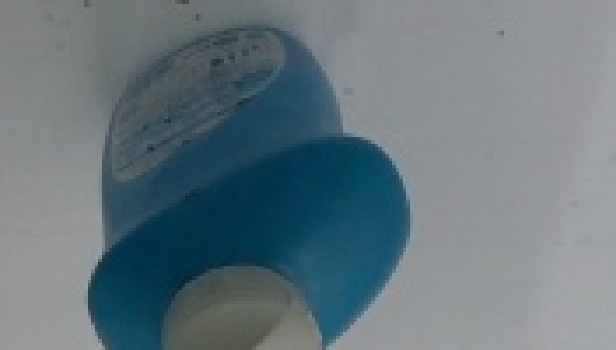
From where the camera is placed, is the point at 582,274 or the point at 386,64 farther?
the point at 582,274

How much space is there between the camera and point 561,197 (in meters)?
0.380

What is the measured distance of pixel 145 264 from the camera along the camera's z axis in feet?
0.571

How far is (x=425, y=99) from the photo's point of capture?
0.350 metres

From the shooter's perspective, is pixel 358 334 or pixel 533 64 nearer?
pixel 533 64

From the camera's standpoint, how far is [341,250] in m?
0.181

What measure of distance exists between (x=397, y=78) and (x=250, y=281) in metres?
0.202

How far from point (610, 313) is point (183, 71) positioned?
25.3 cm

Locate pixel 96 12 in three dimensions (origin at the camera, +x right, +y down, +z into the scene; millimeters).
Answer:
(-89, -68, 308)

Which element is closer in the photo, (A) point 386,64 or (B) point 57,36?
(B) point 57,36

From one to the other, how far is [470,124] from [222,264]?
214 mm

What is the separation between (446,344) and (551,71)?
5.64 inches

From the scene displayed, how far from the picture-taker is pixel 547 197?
0.379 meters

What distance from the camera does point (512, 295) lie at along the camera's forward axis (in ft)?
1.299

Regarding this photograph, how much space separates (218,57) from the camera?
0.941ft

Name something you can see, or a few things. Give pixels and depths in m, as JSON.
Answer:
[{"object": "bottle", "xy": [253, 187], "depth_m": 0.177}]

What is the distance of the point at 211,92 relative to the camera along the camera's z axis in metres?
0.253

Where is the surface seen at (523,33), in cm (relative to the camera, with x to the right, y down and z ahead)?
(9.3, -6.3, 34.6)
